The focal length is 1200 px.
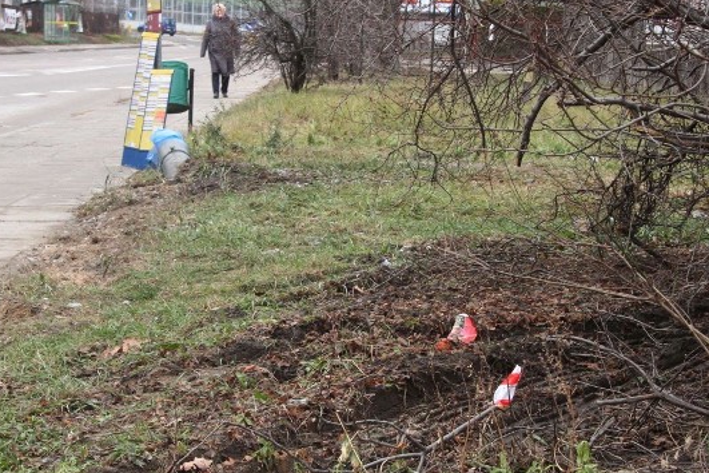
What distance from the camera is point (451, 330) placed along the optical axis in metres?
5.84

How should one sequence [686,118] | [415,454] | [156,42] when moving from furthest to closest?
[156,42], [686,118], [415,454]

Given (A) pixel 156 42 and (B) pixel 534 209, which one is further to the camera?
(A) pixel 156 42

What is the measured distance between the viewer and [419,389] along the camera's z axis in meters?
5.29

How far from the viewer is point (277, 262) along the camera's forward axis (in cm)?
792

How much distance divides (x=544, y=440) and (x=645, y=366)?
2.95ft

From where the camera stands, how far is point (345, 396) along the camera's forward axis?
5.14m

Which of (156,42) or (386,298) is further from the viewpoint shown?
(156,42)

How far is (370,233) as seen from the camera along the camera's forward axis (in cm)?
875

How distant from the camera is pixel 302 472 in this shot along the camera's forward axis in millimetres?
4529

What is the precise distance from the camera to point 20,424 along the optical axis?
5.01m

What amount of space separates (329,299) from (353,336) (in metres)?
0.86

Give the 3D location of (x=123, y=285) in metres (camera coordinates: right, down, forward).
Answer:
(-1.48, 0.31, 7.70)

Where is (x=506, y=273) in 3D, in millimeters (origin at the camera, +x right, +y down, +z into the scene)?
(826, 200, 6531)

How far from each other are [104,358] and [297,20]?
53.9ft

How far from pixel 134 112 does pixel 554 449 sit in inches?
432

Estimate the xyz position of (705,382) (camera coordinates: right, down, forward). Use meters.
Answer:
(1.44, 0.60, 4.93)

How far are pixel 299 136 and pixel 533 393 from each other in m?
11.0

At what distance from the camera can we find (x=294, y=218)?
31.6 ft

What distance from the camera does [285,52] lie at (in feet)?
73.2

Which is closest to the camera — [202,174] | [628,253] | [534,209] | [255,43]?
[628,253]

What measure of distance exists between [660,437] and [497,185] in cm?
655
